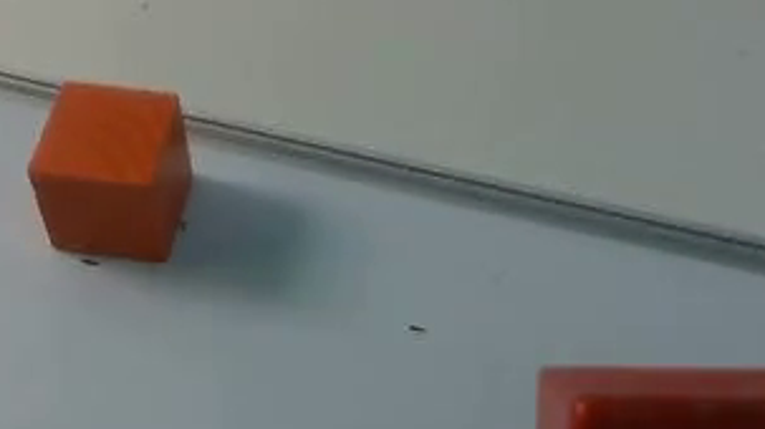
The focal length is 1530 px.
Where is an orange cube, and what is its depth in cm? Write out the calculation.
Position in the image: (109, 167)
Edges: (100, 253), (120, 90)
Apparent size = sqrt((120 - 100)**2 + (253 - 90)**2) = 164 px
True size ~ 6.5 cm
Depth = focal length * true size / apparent size = 1530 * 6.5 / 164 = 60.6 cm
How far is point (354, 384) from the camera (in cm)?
59.0
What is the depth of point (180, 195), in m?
0.629
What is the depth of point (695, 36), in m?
0.678
